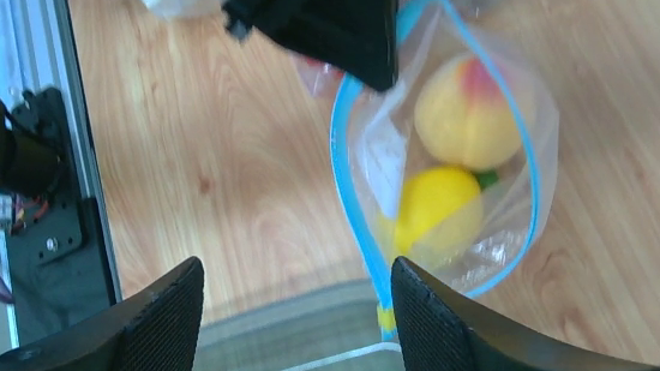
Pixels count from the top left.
Query: Would you be wrong to say the yellow lemon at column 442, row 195 is in neither the centre nor the left of the picture?
Result: No
Query: Is the yellow lemon neither right of the centre nor in the exact middle of the photo?
Result: No
Query: If the blue strip were removed, would the number of items to the right of the gripper, from the camera's view, go down?
Result: Yes
Query: A stop to keep the blue strip from being shoved away by the gripper should go on which side of the blue strip, right or left, in the camera's view?
Result: Right
